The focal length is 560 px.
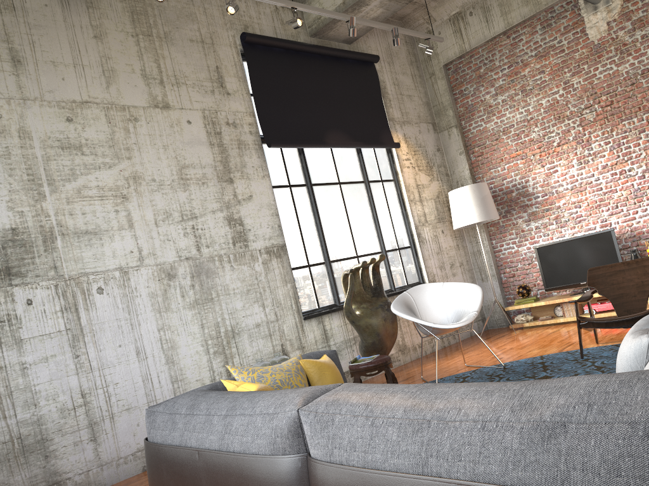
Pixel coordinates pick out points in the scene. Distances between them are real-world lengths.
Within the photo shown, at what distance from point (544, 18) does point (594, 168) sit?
2263mm

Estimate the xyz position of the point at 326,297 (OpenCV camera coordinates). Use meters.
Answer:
(0.02, 0.46, 7.11)

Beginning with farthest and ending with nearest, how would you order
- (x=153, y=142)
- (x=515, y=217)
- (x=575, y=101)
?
(x=515, y=217)
(x=575, y=101)
(x=153, y=142)

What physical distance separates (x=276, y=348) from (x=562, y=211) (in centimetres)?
472

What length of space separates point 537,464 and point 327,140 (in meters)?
6.57

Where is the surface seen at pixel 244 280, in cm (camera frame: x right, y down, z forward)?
(-89, 22, 621)

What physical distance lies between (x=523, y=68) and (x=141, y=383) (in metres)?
6.83

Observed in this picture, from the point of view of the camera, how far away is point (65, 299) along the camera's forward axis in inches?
194

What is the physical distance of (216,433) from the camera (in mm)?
2374

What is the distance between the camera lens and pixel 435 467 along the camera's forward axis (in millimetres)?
1468

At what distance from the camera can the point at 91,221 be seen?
5228 millimetres

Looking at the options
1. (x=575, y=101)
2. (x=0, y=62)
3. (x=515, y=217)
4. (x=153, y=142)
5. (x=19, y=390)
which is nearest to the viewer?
(x=19, y=390)

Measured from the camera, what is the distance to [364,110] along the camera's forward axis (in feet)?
26.7

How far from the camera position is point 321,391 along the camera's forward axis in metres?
2.09

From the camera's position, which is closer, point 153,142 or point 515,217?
point 153,142

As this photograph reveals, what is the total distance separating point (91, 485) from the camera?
4777 millimetres

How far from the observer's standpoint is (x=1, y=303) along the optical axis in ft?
15.1

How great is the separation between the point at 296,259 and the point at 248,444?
4.81 meters

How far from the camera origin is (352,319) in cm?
646

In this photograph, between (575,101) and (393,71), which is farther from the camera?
(393,71)

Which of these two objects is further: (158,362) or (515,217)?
(515,217)

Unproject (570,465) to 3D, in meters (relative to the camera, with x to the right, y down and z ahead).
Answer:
(0.53, 0.44, 1.20)

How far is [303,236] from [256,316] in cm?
134
